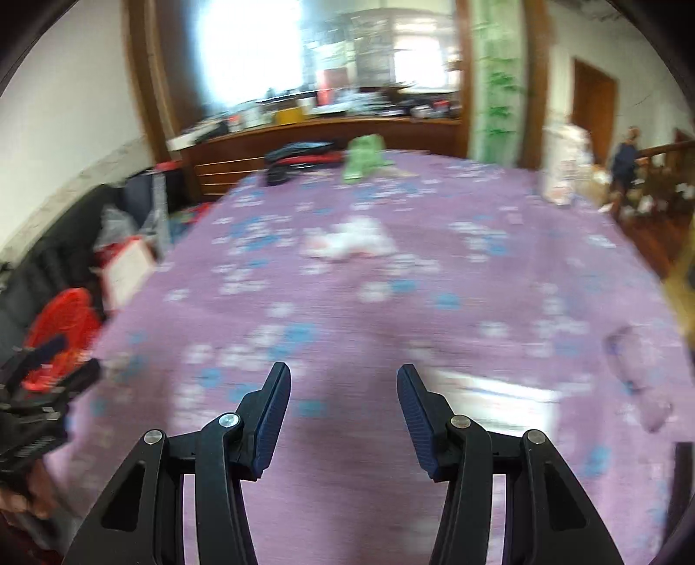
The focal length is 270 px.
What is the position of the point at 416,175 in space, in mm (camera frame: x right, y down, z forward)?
(153, -260, 498)

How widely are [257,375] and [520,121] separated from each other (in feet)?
3.476

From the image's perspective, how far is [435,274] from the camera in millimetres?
289

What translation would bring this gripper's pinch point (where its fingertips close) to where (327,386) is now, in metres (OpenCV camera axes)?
(-0.014, 0.033, 0.079)

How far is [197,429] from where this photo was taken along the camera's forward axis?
184 millimetres

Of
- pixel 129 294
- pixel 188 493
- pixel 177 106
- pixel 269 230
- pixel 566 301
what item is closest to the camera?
pixel 188 493

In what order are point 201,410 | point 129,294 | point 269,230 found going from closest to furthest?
point 201,410
point 269,230
point 129,294

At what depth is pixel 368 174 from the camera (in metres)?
0.513

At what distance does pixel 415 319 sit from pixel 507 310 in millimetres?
103

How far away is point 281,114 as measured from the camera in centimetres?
70.6

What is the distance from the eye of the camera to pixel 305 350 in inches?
9.22

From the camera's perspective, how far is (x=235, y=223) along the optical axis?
0.417 metres

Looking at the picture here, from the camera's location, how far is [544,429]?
151mm

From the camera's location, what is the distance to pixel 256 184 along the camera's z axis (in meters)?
0.523

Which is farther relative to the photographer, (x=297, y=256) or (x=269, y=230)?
(x=269, y=230)

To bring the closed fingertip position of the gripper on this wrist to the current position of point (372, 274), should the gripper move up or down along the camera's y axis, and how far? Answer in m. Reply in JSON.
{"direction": "up", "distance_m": 0.066}

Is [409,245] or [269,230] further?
[269,230]

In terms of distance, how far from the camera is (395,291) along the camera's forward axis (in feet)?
0.899

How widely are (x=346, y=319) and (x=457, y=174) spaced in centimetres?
46.4

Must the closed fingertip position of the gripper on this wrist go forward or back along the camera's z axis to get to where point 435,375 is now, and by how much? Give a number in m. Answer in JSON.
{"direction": "forward", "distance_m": 0.075}

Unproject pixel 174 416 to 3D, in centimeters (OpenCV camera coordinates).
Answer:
(-15.4, 10.6, 19.1)

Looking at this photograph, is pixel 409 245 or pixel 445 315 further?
pixel 409 245

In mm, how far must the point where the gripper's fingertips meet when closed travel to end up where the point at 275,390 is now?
43

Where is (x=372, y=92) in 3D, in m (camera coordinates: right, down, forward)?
(0.098, -0.676, 0.670)

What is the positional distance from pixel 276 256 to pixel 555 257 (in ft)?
1.290

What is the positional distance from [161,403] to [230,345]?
0.095 meters

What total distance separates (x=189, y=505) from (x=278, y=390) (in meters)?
0.163
